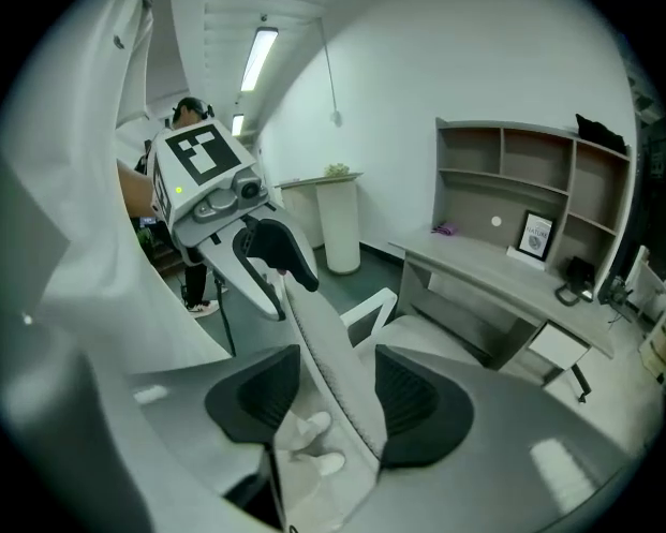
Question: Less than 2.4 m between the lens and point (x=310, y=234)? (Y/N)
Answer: Y

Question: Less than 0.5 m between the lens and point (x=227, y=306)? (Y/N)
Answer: N

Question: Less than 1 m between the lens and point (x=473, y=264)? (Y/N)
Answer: Y

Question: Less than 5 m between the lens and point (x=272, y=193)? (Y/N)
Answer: Y

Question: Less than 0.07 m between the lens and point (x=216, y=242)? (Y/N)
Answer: N

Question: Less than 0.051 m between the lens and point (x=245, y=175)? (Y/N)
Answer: N

